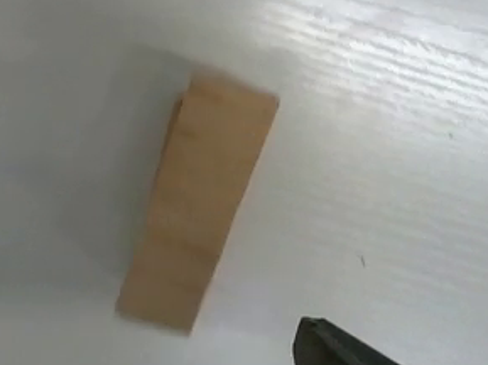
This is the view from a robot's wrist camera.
Looking at this photo, what's the depth of the upright wood block tower at <198, 203>? Roughly is fine. Answer in a sentence.

Along the camera's viewing axis, the upright wood block tower at <198, 203> is 7 inches out.

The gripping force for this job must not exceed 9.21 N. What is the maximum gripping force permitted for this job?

9.21 N

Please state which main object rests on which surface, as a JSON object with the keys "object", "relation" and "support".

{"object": "tan wood-like block", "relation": "on", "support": "pale grained surface"}

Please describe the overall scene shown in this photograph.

A tan, elongated block with a wood-like appearance lies at a slant on a pale surface with faint grain lines. A soft shadow falls to its left, and a few small dark marks are visible on the right side of the surface. Part of a black object enters the view at the bottom edge.

i wonder if the upright wood block tower at <198, 203> is wider than 2 inches

no

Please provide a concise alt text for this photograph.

A tan, wood-like block rests on a pale, grained surface.

